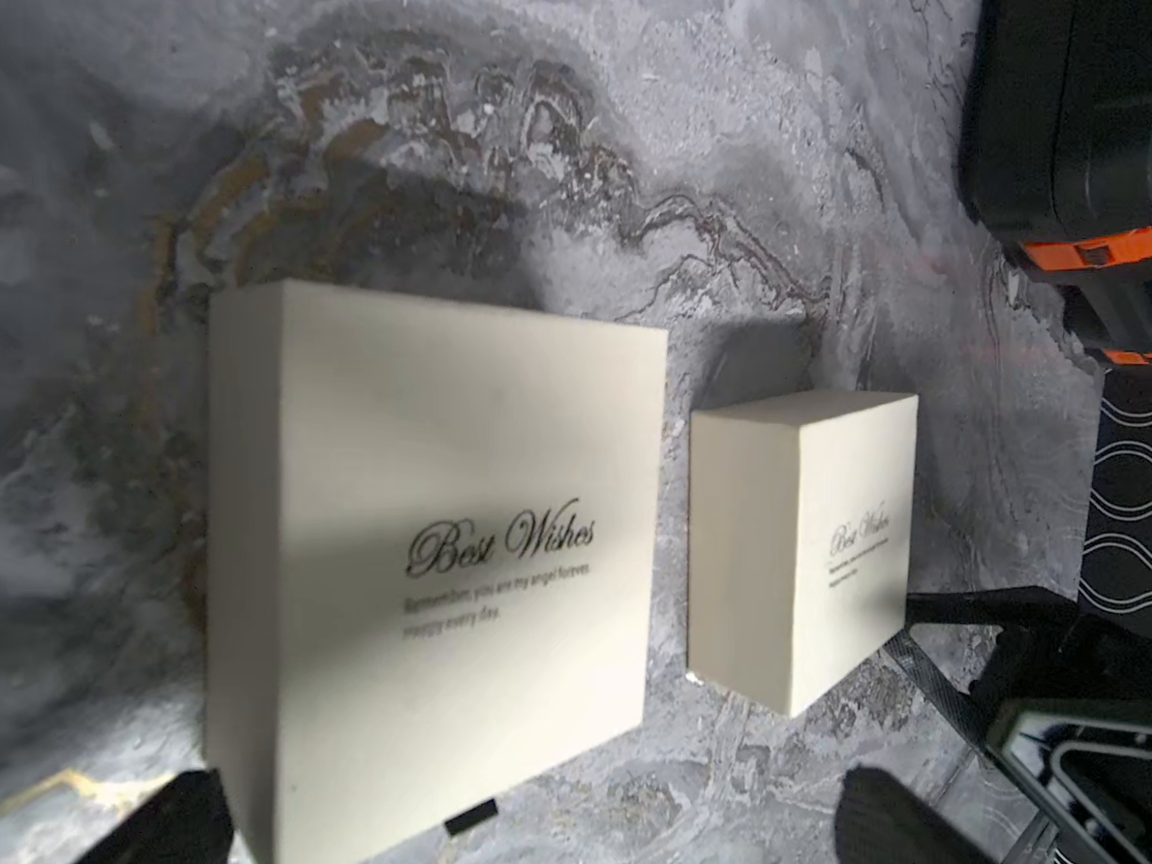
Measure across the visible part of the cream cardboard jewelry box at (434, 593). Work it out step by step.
True span ≈ 7.9 cm
Edge pixels: (432, 826), (438, 300)
Apparent span = sqrt((438 - 432)^2 + (826 - 300)^2) = 526 px
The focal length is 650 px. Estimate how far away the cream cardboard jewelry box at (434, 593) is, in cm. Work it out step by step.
Depth = focal length * true span / apparent span = 650 * 7.9 / 526 = 9.8 cm
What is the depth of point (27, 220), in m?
0.093
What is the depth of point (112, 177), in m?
0.099
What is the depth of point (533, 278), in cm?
15.2
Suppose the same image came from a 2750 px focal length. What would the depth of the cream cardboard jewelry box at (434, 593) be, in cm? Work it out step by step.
Depth = focal length * true span / apparent span = 2750 * 7.9 / 526 = 41.3 cm
